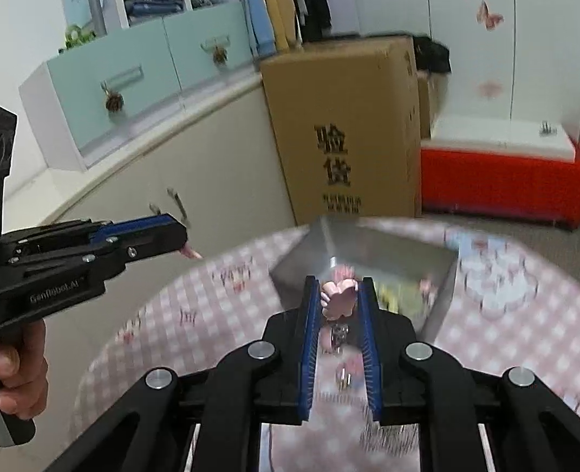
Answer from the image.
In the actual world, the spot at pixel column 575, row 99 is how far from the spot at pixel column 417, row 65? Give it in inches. about 31.9 in
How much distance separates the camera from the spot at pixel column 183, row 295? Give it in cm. about 39.6 cm
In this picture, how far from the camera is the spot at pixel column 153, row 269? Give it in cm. about 81.5 cm
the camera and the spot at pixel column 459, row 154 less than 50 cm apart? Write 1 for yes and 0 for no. 0
